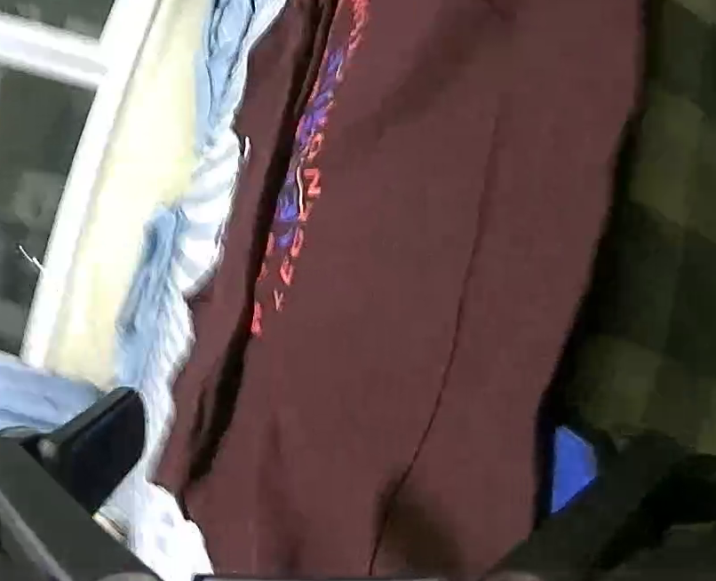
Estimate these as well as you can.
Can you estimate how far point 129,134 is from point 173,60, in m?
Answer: Approx. 0.22m.
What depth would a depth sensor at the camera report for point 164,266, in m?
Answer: Approx. 1.45m.
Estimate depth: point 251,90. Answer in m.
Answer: Approx. 0.70m.
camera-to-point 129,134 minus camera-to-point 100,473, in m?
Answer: Approx. 1.41m.
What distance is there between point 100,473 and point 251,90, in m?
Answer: Approx. 0.64m.
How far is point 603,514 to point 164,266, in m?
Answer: Approx. 1.45m.
